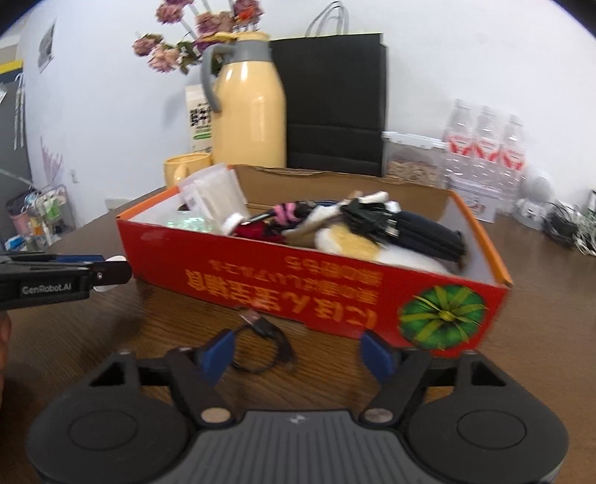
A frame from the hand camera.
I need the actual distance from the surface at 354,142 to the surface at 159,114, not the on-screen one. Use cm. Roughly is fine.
70 centimetres
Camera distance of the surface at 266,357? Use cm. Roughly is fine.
19 centimetres
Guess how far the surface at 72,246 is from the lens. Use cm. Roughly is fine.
34 centimetres
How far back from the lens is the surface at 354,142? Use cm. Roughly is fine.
49 centimetres
